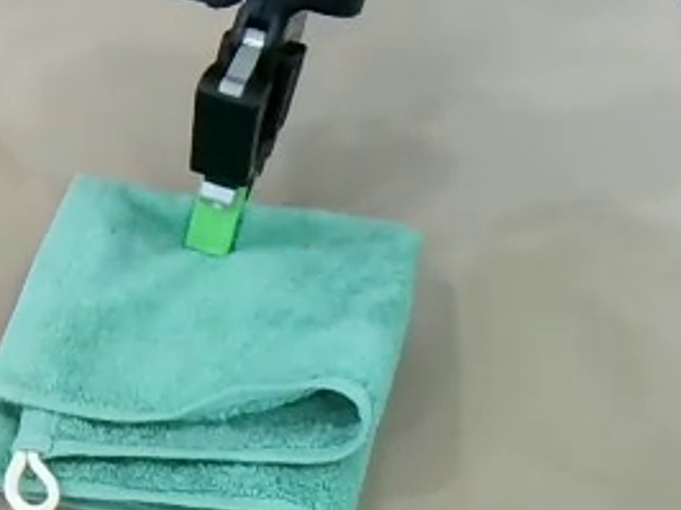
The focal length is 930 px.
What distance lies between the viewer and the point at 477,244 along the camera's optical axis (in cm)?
49.7

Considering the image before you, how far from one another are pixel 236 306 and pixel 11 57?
33.0 centimetres

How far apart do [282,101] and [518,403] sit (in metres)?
0.17

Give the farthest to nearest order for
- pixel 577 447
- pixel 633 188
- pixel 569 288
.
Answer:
1. pixel 633 188
2. pixel 569 288
3. pixel 577 447

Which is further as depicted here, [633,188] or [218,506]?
[633,188]

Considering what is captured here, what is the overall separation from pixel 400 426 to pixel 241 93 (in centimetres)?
15.7

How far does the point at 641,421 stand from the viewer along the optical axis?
41.3cm

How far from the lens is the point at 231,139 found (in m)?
0.38

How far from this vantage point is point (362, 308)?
1.300ft

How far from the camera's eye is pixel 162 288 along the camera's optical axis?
420 millimetres

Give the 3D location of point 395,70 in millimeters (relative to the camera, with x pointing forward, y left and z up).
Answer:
(631, -38, 127)

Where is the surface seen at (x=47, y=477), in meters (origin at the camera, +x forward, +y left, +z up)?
(0.346, 0.116, -0.085)

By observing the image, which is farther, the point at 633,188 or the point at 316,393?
the point at 633,188

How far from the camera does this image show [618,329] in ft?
1.50

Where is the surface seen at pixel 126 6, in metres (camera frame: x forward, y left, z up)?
(0.686, 0.161, 0.194)

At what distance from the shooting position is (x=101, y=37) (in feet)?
2.13

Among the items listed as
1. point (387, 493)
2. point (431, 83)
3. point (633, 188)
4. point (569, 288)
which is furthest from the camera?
point (431, 83)

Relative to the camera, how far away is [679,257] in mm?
505

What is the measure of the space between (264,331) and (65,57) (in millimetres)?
330

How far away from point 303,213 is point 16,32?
333mm

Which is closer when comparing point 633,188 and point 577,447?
point 577,447

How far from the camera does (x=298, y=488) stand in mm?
347

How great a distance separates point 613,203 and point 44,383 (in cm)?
33.8
